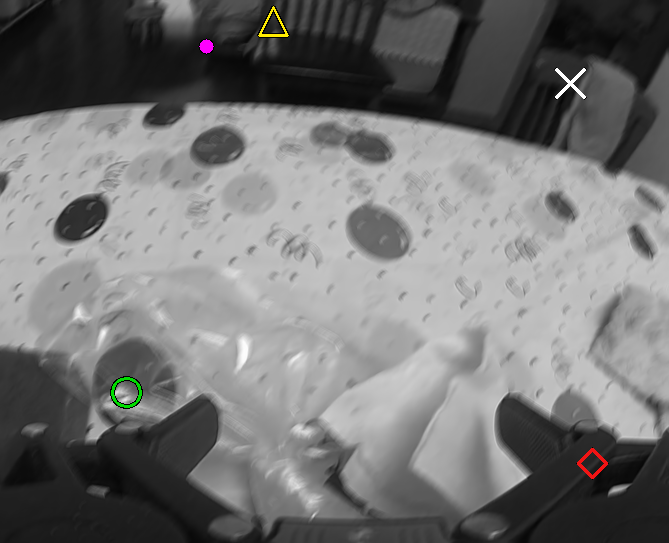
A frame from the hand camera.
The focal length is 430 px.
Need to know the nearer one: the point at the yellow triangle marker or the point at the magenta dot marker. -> The point at the yellow triangle marker.
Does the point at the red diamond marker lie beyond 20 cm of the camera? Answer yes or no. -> No.
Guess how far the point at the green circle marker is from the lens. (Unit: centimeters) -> 18 cm.
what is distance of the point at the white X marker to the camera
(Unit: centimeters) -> 80 cm.
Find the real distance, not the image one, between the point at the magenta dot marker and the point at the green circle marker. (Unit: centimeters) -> 230 cm.
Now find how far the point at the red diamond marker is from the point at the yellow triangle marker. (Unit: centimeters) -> 165 cm.
